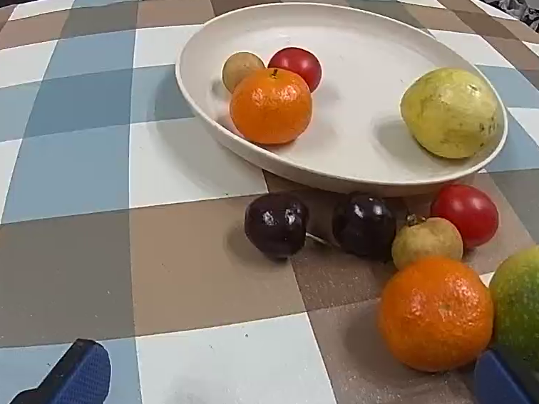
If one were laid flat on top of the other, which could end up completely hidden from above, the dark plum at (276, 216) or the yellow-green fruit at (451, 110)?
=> the dark plum
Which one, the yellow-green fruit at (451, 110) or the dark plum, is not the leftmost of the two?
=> the yellow-green fruit
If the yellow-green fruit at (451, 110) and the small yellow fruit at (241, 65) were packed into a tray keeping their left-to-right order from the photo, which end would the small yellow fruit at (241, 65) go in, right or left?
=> left
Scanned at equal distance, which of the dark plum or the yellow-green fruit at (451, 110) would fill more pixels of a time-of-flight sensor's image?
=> the yellow-green fruit
